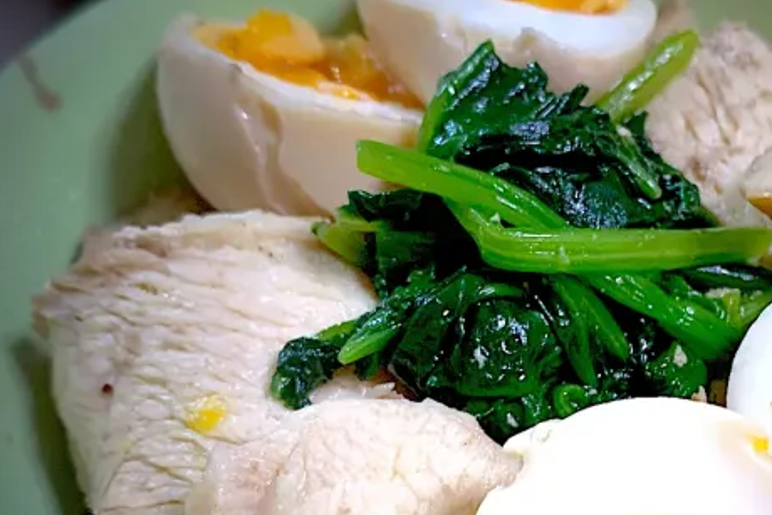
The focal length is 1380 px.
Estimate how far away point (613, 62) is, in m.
0.194
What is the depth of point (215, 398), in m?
0.167
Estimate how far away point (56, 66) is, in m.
0.194
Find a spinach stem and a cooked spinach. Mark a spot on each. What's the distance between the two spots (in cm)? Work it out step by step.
Spinach stem: at (549, 228), depth ≈ 17.6 cm
Cooked spinach: at (534, 255), depth ≈ 17.0 cm
Offset across the image ≈ 0.4 cm
Depth offset = 17.6 − 17.0 = 0.6 cm
Distance = √(offset across the image² + depth offset²) = √(0.4² + 0.6²) = 0.7 cm
